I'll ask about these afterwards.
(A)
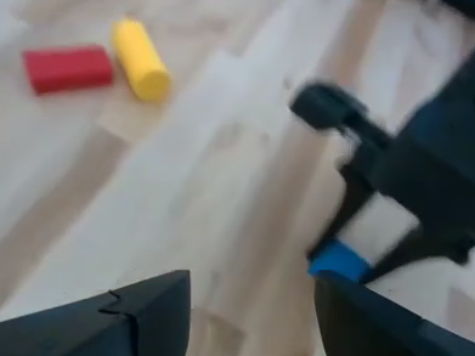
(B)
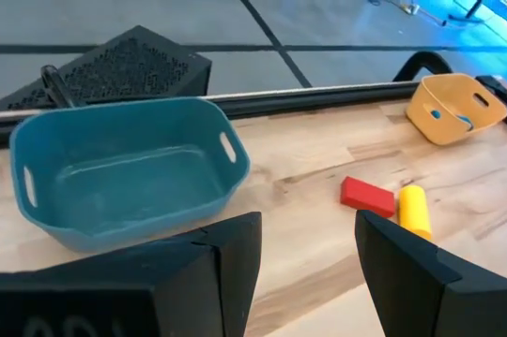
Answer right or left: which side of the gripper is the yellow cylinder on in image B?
right

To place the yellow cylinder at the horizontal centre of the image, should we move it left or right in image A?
right

